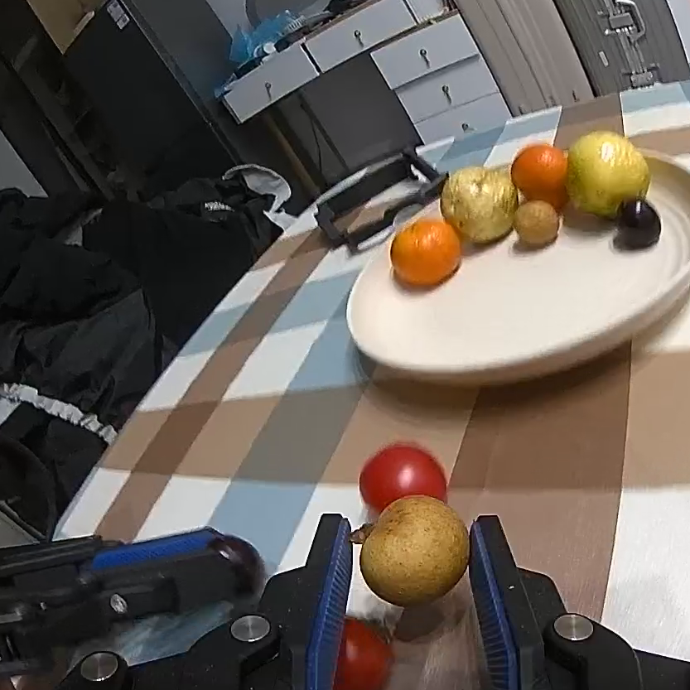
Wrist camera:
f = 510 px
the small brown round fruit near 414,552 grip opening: 2.4 cm.
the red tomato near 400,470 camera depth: 17.2 cm.
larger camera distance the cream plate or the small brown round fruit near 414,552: The cream plate.
